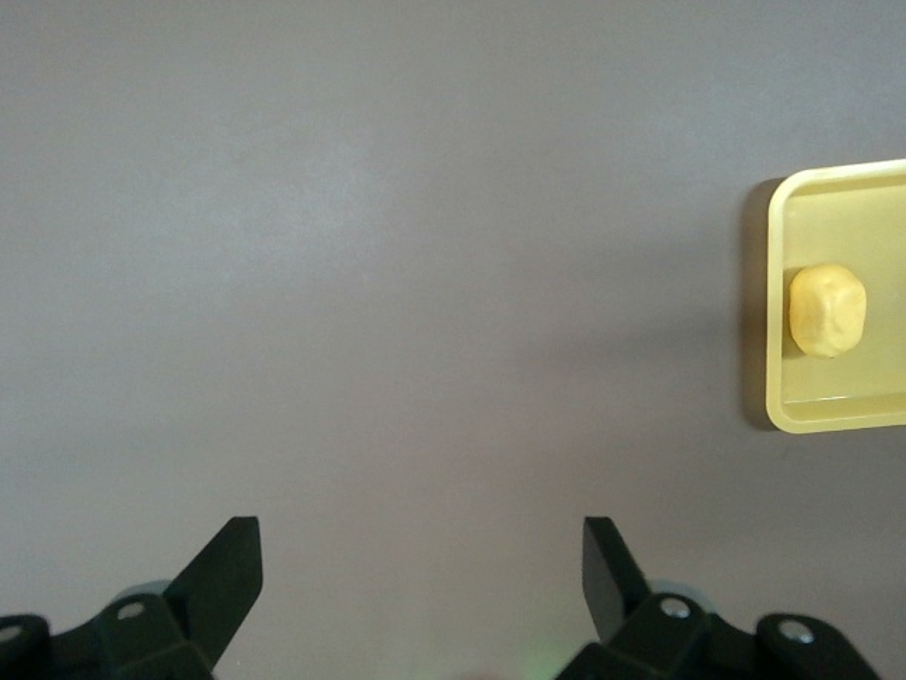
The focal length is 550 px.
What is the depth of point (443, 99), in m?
0.533
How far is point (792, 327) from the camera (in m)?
0.549
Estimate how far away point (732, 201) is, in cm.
53.6
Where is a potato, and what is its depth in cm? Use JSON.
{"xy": [827, 312], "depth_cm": 52.1}
